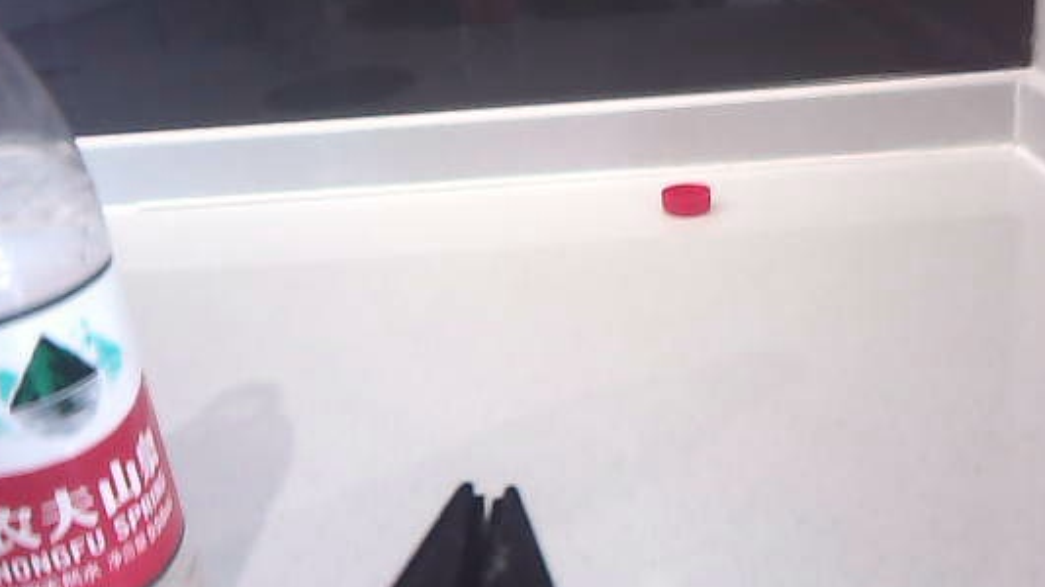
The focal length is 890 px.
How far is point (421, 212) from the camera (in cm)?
64.3
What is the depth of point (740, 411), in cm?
37.6
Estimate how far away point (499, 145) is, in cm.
66.6
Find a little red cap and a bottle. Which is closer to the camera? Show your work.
Little red cap: at (683, 198), depth ≈ 59.3 cm
Bottle: at (38, 454), depth ≈ 22.1 cm
Compare the depths: 22.1 < 59.3
Closer: bottle
